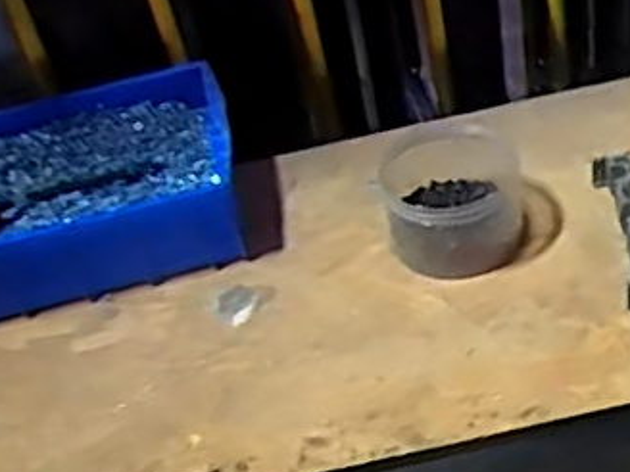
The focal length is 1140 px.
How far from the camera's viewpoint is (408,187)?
3.378 feet

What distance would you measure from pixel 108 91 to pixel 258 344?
0.307 meters

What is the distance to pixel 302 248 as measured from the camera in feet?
3.258

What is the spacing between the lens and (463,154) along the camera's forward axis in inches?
39.54

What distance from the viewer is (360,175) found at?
3.421 feet

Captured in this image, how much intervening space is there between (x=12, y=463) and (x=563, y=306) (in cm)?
43.8

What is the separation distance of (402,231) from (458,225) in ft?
0.157

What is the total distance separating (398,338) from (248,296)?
147mm

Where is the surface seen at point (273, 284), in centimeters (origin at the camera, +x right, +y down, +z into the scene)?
(-3.5, 4.2, 98.3)

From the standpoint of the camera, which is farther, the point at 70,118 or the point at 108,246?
the point at 70,118

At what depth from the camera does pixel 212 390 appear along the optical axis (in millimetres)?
906

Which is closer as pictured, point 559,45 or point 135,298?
point 135,298

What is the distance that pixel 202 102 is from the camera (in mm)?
1068

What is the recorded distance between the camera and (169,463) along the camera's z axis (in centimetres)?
84.3

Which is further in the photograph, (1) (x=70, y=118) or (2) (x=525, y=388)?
(1) (x=70, y=118)

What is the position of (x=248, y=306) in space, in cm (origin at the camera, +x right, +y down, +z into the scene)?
(-5.5, 5.9, 96.3)

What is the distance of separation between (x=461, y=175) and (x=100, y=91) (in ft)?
1.137

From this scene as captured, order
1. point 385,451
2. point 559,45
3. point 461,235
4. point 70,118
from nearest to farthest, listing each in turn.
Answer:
point 385,451 → point 461,235 → point 70,118 → point 559,45

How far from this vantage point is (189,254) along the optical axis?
0.988 metres

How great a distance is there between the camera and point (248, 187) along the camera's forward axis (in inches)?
41.58

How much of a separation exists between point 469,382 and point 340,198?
0.258m

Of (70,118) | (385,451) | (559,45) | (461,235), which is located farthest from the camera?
(559,45)

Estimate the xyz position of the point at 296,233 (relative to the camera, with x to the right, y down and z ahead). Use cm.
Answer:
(-1.6, -0.3, 100.3)
